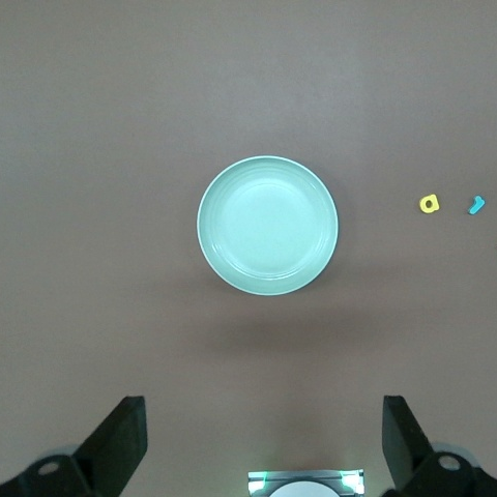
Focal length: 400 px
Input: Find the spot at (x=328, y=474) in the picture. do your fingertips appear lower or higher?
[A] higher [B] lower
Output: A
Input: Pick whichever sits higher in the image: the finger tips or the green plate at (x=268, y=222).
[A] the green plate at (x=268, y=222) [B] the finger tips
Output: A
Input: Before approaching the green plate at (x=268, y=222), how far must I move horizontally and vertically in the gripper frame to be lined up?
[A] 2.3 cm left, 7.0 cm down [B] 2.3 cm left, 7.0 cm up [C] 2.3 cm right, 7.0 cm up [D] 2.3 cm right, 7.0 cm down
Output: B
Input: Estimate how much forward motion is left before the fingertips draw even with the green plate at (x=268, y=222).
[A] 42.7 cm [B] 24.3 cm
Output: A
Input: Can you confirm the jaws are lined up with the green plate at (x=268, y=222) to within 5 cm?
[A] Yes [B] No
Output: B
